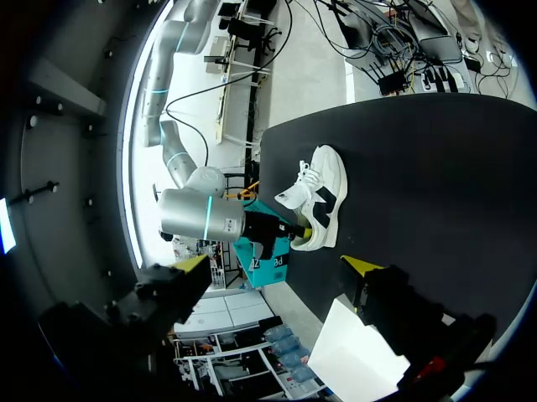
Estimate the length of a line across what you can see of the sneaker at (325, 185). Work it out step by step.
Real size ≈ 26.9 cm
Opposite edges: (312, 250), (333, 149)
Size in the image = √((333 - 312)² + (250 - 149)²) = 103 px
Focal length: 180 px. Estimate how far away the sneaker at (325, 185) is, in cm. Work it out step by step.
Distance from the camera = focal length × real size / size in the image = 180 × 26.9 / 103 = 47.0 cm
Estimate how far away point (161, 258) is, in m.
3.117
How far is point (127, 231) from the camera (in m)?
2.342
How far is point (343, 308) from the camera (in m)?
0.246
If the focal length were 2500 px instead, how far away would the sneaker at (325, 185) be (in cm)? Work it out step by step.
Distance from the camera = focal length × real size / size in the image = 2500 × 26.9 / 103 = 652.9 cm
